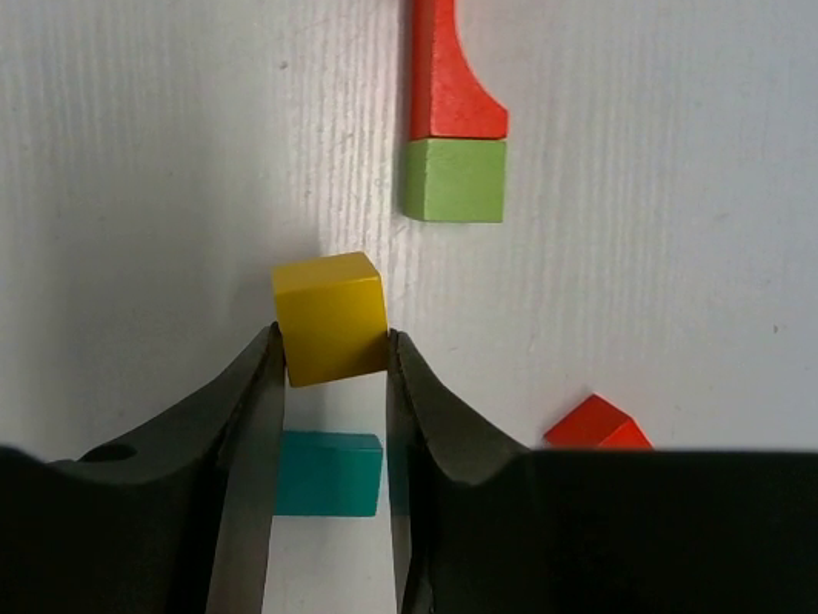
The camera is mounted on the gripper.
I'd like to know the distance between the teal bar located at (329, 470) and the yellow cube located at (329, 307). Measure in inches.
about 3.3 in
How wide is the yellow cube, so I know how far to open the claw? Measure in inches.
about 1.0 in
Compare the yellow cube with the lime-green block: which one is closer to the camera?
the yellow cube
